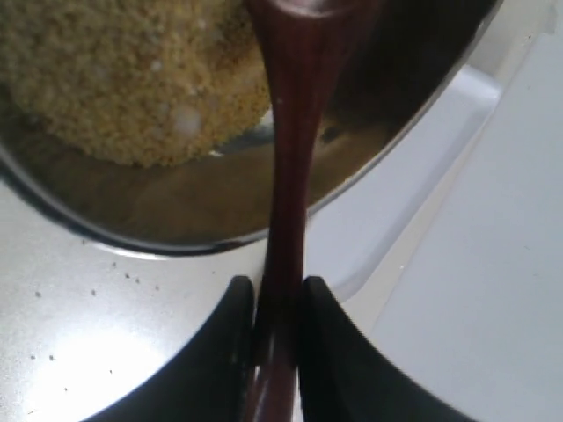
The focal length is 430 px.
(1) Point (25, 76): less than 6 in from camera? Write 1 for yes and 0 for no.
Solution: 1
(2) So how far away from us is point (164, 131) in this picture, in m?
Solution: 0.103 m.
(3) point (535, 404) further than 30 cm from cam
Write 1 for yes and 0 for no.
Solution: 1
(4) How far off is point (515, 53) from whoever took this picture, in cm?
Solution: 37.0 cm.
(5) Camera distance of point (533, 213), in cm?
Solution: 44.6 cm.
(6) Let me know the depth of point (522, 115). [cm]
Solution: 41.5 cm.
